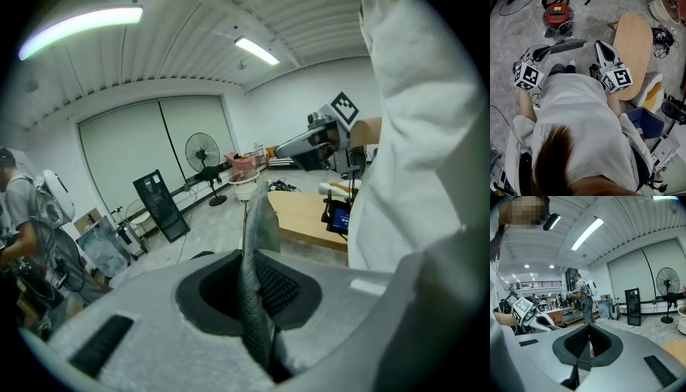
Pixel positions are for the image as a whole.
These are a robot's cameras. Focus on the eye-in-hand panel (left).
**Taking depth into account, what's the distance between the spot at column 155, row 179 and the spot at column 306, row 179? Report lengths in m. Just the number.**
2.84

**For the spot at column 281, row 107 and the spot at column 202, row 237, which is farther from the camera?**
spot at column 281, row 107

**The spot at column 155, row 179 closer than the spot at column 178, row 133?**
yes

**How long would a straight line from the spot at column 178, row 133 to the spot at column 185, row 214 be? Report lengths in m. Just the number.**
1.90

